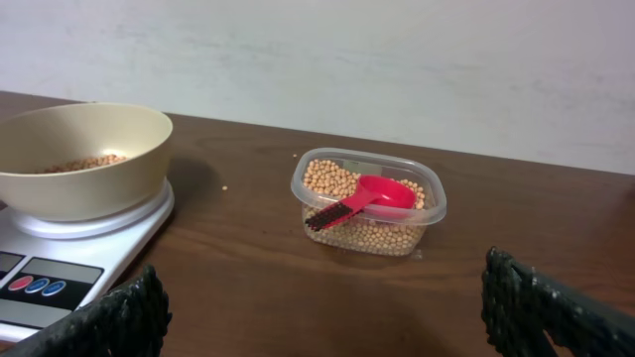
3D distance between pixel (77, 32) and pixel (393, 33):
56 cm
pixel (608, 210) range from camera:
48 cm
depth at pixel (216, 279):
30 cm
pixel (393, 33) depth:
52 cm
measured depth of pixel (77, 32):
58 cm
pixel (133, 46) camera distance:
58 cm
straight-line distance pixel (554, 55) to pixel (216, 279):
60 cm
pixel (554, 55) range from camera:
52 cm
